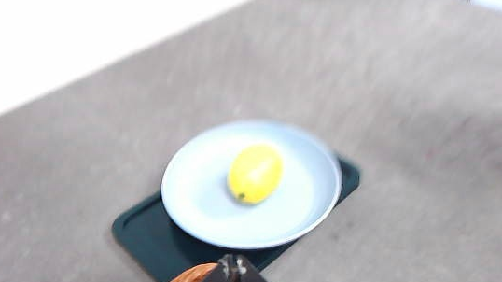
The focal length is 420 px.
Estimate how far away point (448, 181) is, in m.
0.508
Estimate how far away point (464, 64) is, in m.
0.694
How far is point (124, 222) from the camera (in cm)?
48.8
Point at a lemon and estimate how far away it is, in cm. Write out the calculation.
Position in the image: (255, 173)
Edges: (233, 195), (277, 151)
Apparent size = sqrt((277 - 233)**2 + (195 - 151)**2) = 62 px
Real size ~ 7.2 cm
Distance from the camera = focal length * real size / apparent size = 420 * 7.2 / 62 = 48.8 cm
